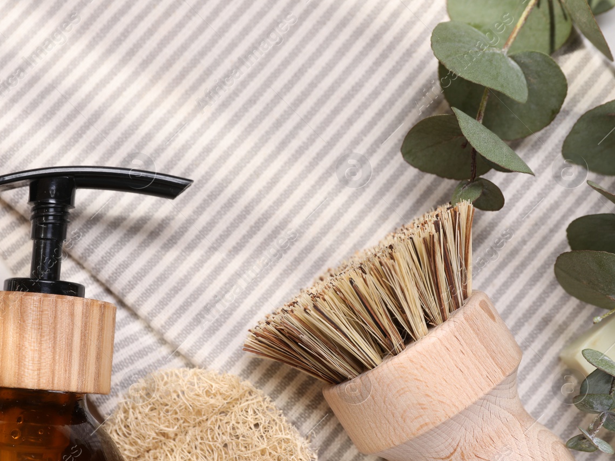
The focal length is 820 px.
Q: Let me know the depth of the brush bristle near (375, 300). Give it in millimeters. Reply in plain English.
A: The z-distance from the camera to the brush bristle near (375, 300) is 224 millimeters.
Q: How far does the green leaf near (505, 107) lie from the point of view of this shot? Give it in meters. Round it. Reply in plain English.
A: The green leaf near (505, 107) is at a depth of 0.26 meters.
